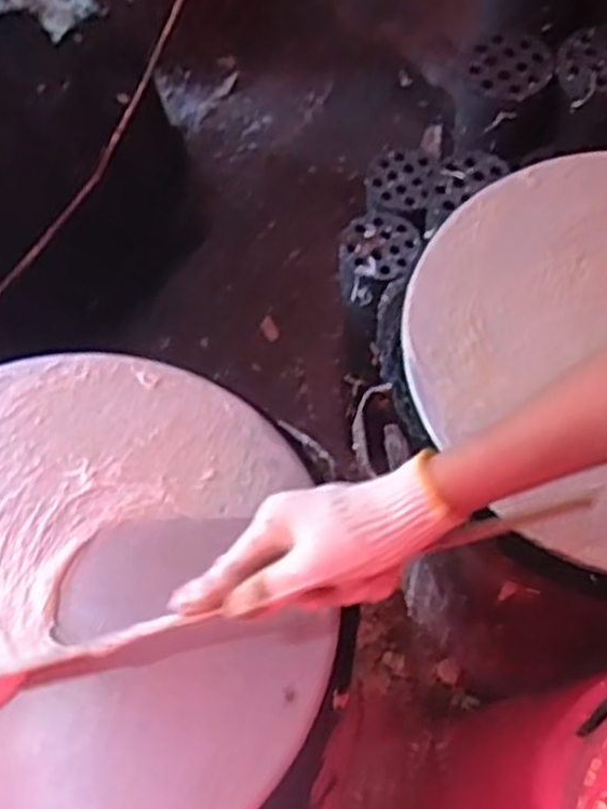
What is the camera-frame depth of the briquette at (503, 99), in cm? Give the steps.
Edges: (514, 33), (514, 166)
Physical size across the view ~ 14.8 cm
Apparent size = 166 - 33 = 133 px
Focal length ~ 830 px
Depth = focal length * physical size / apparent size = 830 * 14.8 / 133 = 92.4 cm
